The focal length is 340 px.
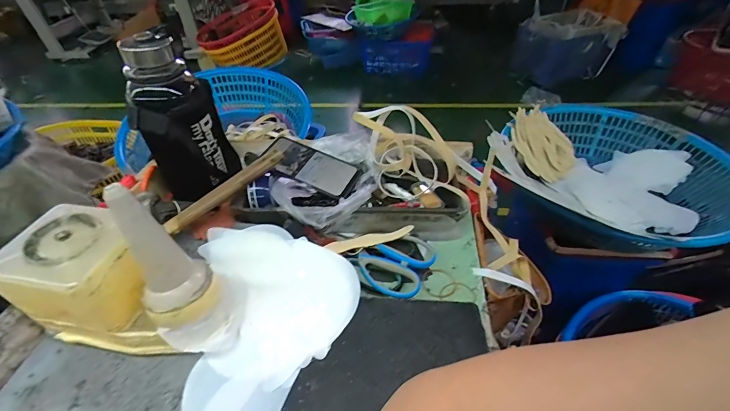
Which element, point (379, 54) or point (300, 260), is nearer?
point (300, 260)

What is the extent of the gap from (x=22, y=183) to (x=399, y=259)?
1.21 meters

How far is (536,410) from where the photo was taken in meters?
0.20

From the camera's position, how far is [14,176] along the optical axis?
999 mm

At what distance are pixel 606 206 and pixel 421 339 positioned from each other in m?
0.72

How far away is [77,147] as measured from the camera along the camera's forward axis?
164.5cm

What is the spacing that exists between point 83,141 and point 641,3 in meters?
2.97

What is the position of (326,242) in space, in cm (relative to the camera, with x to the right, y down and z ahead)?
(-5.8, 5.5, 51.3)

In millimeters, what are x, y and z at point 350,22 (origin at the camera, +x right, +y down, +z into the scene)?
(-98, -1255, 2363)

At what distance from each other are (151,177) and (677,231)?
3.574 feet

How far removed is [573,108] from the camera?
3.260 feet

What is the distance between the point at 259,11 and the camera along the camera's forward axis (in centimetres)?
249.1

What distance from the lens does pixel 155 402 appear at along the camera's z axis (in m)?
0.35

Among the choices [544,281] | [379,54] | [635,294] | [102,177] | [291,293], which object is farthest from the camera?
[379,54]

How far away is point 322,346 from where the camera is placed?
38.1 cm

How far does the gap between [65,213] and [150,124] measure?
15.3 centimetres

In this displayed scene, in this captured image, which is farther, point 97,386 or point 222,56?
point 222,56

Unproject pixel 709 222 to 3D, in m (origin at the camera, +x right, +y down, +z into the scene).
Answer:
(0.767, 0.038, 0.765)

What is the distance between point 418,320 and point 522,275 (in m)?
0.20

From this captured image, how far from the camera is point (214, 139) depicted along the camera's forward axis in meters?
0.55

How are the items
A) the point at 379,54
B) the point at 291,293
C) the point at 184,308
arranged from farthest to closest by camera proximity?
the point at 379,54, the point at 291,293, the point at 184,308

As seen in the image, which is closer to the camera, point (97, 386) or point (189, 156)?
point (97, 386)

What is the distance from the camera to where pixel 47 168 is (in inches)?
43.15
